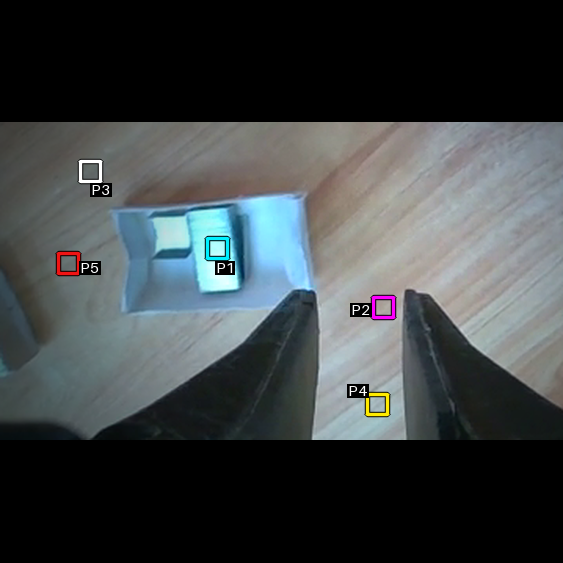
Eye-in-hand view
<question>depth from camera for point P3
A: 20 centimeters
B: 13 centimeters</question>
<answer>A</answer>
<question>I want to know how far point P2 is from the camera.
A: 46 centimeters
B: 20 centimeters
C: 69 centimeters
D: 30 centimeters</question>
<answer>B</answer>
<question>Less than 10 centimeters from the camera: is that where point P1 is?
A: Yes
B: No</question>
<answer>B</answer>
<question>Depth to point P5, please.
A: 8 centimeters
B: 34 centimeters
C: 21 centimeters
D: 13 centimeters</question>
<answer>C</answer>
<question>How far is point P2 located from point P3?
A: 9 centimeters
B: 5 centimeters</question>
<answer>A</answer>
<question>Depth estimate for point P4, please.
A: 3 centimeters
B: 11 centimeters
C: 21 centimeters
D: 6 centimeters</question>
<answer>C</answer>
